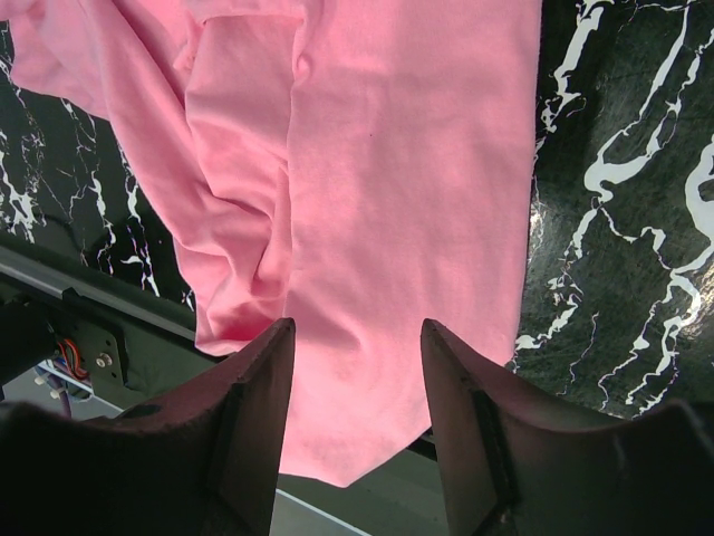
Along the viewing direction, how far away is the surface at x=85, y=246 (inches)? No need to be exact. 14
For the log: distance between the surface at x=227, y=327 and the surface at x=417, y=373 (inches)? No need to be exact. 6
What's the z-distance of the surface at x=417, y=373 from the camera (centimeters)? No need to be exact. 22
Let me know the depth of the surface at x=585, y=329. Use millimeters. 233
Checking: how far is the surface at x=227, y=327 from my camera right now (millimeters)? 296
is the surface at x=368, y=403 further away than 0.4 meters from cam No
